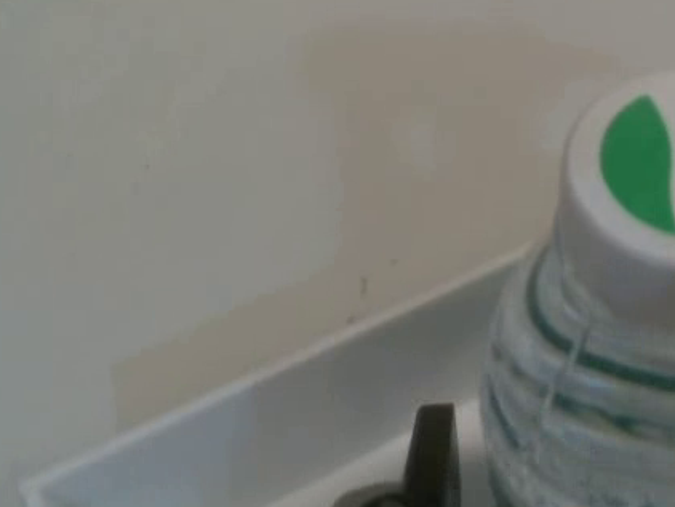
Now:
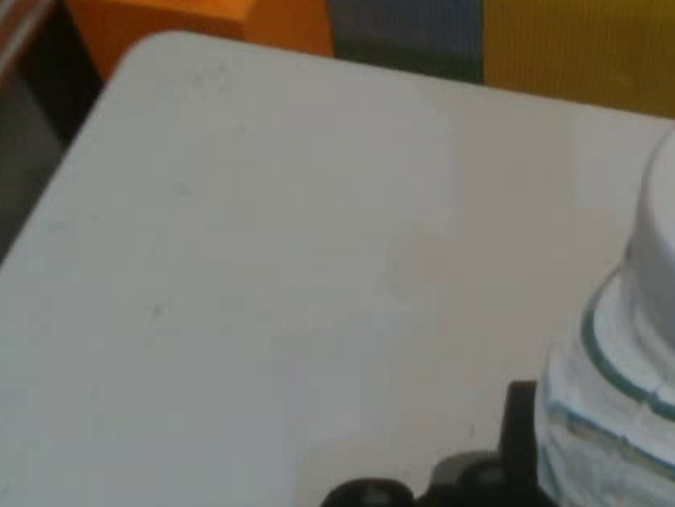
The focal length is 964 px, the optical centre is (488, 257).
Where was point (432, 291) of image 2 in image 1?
[279, 121]
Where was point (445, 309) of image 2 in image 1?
[301, 140]
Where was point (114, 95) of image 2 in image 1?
out of view
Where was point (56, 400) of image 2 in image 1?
out of view
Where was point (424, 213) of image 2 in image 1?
[250, 24]
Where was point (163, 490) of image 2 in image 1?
out of view
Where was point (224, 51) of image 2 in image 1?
out of view
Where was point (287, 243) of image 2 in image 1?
[63, 96]
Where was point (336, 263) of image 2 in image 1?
[138, 108]
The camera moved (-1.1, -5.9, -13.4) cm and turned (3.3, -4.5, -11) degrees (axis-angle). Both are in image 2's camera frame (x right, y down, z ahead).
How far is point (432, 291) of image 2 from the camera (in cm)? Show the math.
Match in image 1: (279, 121)
Lens distortion: small
With the camera's turn undone = (279, 121) rotated by (-3.3, 4.5, 11) degrees = (382, 149)
Disparity in y = 149 - 291 = -142 px
Pixels from centre = 149 - 257 = -108 px
Depth = (focal length · move down - pixels from centre · move ahead) / disparity = (964 · (-5.9) - (-108) · (-13.4)) / (-142) = (-5687.6 - 1447.2) / (-142) = -7134.8 / (-142) = 50.2 cm
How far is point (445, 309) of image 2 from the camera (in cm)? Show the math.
Match in image 1: (301, 140)
Lens distortion: small
With the camera's turn undone = (301, 140) rotated by (-3.3, 4.5, 11) degrees = (399, 171)
Disparity in y = 171 - 309 = -138 px
Pixels from centre = 171 - 257 = -86 px
Depth = (focal length · move down - pixels from centre · move ahead) / disparity = (964 · (-5.9) - (-86) · (-13.4)) / (-138) = (-5687.6 - 1152.4) / (-138) = -6840 / (-138) = 49.6 cm
